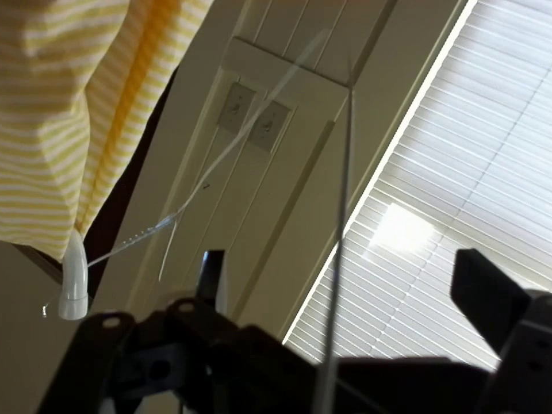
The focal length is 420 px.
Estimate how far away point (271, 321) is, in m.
1.032
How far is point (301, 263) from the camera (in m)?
0.980
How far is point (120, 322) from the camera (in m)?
0.107
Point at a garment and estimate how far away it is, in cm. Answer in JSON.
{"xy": [88, 104], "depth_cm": 24.1}
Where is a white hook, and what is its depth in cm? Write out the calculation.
Location: (71, 288)
Endpoints: (72, 320), (80, 235)
Span in pixels = √((80 − 72)² + (320 − 235)²) = 85 px
True span ≈ 6.0 cm
Distance = focal length × true span ÷ span in pixels = 420 × 6.0 ÷ 85 = 29.6 cm
